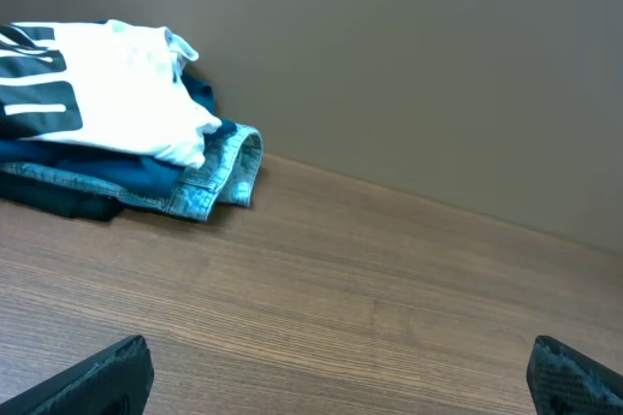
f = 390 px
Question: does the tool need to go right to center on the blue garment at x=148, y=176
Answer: No.

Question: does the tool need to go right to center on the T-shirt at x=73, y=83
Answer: No.

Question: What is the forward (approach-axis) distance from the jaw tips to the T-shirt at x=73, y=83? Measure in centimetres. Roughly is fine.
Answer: Around 30 centimetres.

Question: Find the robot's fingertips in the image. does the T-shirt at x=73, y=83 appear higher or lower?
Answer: Higher.

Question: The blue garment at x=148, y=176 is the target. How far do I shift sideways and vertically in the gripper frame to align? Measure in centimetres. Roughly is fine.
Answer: Left: 18 centimetres, then down: 5 centimetres.

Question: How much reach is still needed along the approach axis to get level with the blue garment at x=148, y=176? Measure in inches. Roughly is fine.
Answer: Around 11 inches.

